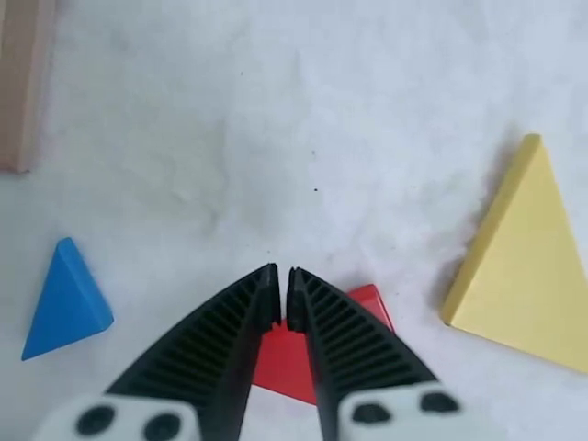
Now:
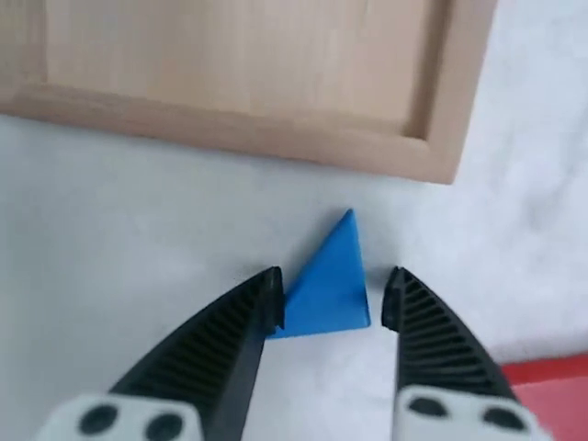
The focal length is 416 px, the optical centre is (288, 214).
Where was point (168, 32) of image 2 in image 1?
out of view
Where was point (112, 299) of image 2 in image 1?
out of view
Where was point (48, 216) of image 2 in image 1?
out of view
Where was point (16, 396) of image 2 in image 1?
out of view
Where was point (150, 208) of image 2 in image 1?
out of view
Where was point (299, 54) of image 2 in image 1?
out of view
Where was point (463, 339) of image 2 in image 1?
on the gripper
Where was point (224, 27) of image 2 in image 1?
out of view
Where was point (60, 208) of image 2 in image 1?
out of view
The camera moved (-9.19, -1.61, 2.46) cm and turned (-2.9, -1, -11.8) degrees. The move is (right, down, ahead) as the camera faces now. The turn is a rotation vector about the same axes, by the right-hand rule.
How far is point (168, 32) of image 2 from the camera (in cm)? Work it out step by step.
In image 1: out of view, so can't triangulate
Estimated depth ≈ 11.4 cm
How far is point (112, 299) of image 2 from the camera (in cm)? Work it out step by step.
In image 1: out of view, so can't triangulate
Estimated depth ≈ 13.8 cm
